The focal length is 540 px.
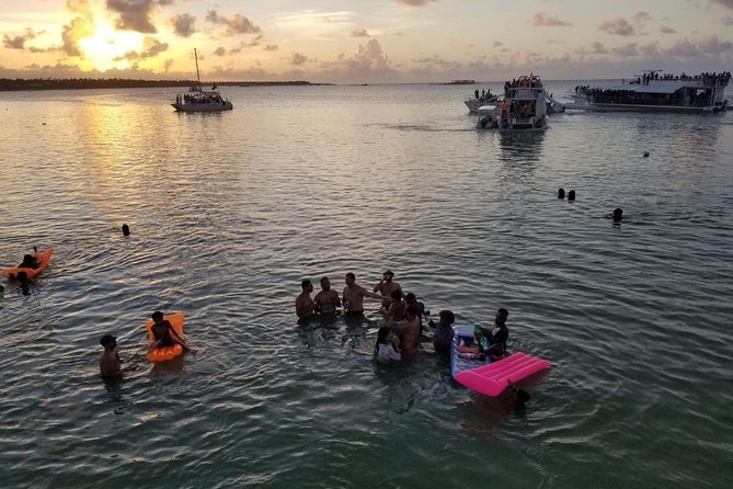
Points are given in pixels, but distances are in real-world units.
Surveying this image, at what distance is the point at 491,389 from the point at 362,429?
121 inches

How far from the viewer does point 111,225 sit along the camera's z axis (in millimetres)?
28766

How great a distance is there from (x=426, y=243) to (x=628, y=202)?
14.6 meters

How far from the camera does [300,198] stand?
34812mm

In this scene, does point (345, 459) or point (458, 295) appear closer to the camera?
point (345, 459)

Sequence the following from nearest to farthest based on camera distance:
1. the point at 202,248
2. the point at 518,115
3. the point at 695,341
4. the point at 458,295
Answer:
1. the point at 695,341
2. the point at 458,295
3. the point at 202,248
4. the point at 518,115

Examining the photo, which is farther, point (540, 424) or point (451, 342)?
point (451, 342)

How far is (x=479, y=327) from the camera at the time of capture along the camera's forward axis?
14.6 meters

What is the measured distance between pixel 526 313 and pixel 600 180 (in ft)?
84.1

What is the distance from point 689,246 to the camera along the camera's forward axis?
2347cm

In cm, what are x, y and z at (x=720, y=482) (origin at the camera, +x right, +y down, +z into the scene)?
(654, 440, 1002)

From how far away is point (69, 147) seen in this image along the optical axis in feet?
207

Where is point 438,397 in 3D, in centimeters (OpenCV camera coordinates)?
(169, 358, 1270)

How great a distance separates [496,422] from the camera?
11.7 meters

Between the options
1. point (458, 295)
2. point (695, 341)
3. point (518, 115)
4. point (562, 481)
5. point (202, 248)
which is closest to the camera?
point (562, 481)

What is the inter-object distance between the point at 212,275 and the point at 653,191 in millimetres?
28094

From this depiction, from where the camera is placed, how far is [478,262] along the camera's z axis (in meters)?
22.2

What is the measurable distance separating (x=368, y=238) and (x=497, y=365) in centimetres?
1336

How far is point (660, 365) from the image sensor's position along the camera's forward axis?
14.0 m

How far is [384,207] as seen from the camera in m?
32.1

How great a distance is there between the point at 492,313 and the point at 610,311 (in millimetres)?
3685

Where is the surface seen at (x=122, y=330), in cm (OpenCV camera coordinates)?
(-752, 265, 1667)

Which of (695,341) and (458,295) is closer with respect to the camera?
(695,341)
